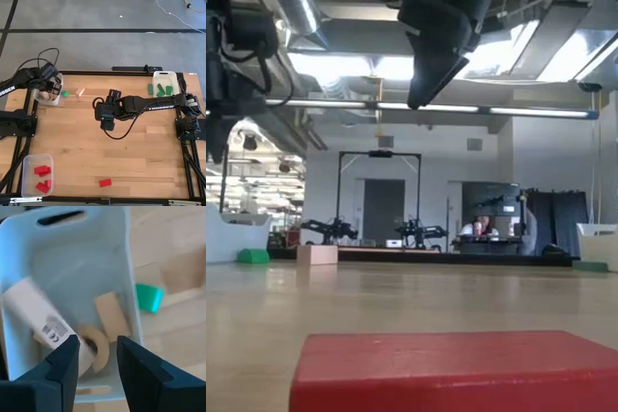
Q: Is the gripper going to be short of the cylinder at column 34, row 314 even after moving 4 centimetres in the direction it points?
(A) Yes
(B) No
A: (A)
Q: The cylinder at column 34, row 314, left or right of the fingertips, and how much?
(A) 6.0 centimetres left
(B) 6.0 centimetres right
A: (A)
